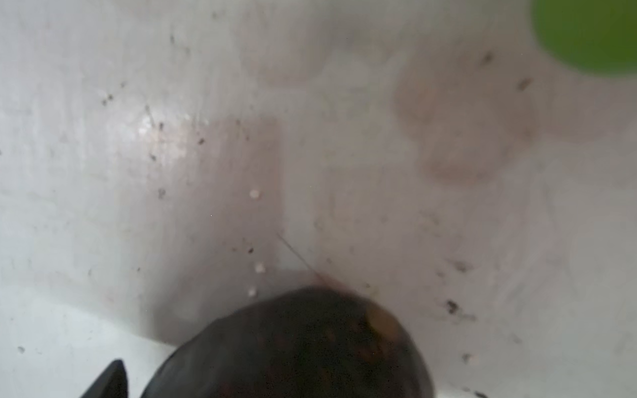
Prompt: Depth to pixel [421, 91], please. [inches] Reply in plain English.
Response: Maybe 2.6 in.

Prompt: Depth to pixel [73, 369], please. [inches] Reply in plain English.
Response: Maybe 4.3 in.

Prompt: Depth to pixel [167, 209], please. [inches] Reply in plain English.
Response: Maybe 3.0 in.

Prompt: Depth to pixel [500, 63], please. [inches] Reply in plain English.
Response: Maybe 2.5 in.

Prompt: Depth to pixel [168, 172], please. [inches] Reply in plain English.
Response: Maybe 2.9 in.

